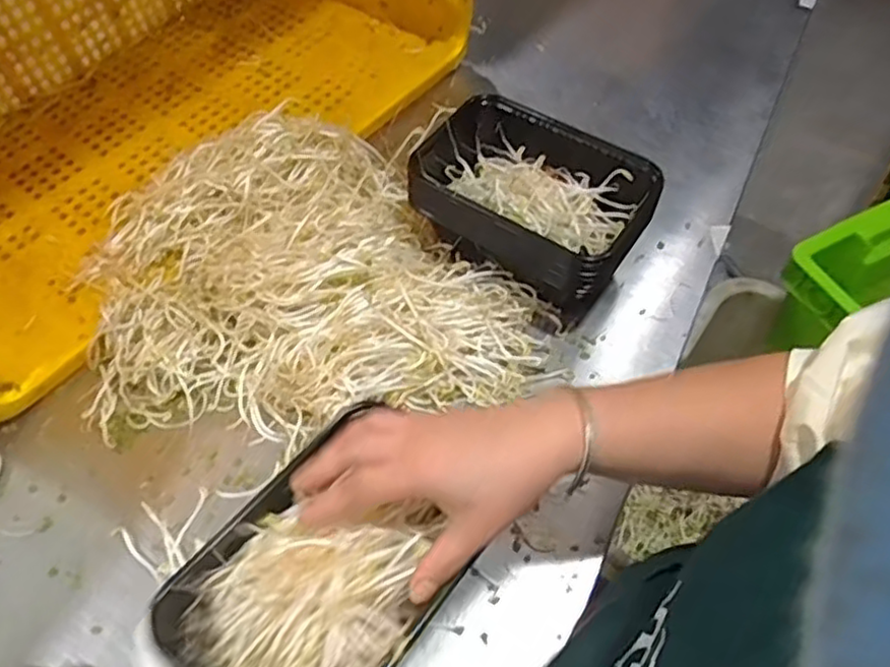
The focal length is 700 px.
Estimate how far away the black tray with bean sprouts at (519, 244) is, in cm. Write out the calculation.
Opposite edges: (435, 129), (627, 254)
Real size: about 19.6 cm
Apparent size = sqrt((627 - 435)^2 + (254 - 129)^2) = 229 px
Distance = focal length * real size / apparent size = 700 * 19.6 / 229 = 59.9 cm
